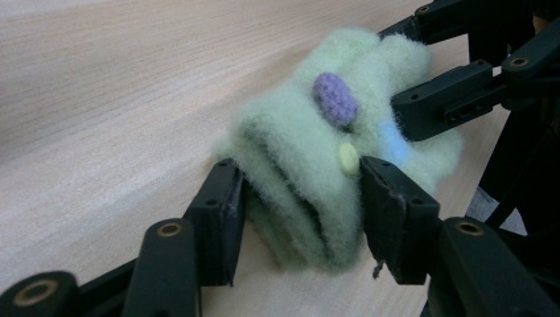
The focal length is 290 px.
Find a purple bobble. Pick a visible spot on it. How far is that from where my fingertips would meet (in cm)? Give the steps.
Where the fingertips would meet: pixel (306, 174), depth ≈ 11.2 cm
Purple bobble: pixel (333, 95), depth ≈ 10.4 cm
Forward = object depth − fingertip depth = 10.4 − 11.2 = -0.8 cm
Right of the fingertips ≈ 0.9 cm
Down from the fingertips ≈ -2.9 cm
Total distance = √(forward² + right² + down²) = √((-0.8)² + 0.9² + (-2.9)²) = 3.1 cm
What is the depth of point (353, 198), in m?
0.087
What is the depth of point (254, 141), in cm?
8.7
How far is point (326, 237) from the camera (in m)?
0.086
